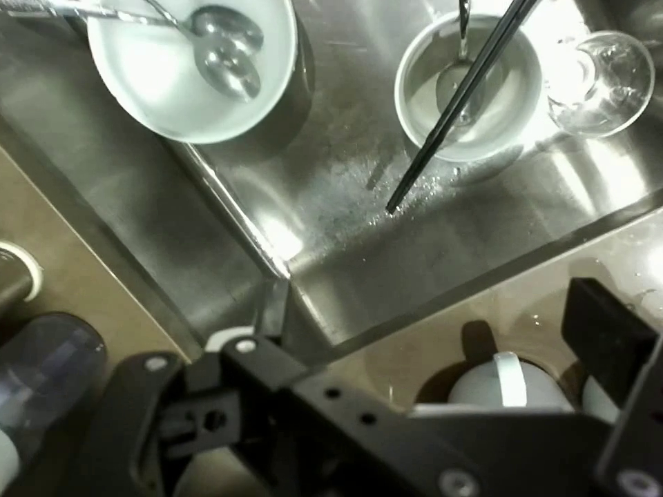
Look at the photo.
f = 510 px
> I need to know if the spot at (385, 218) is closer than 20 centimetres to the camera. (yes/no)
No
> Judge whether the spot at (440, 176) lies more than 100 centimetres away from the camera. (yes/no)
No
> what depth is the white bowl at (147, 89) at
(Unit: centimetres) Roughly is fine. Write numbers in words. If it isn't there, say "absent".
Forty-three centimetres
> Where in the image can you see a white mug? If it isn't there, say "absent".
(545, 392)
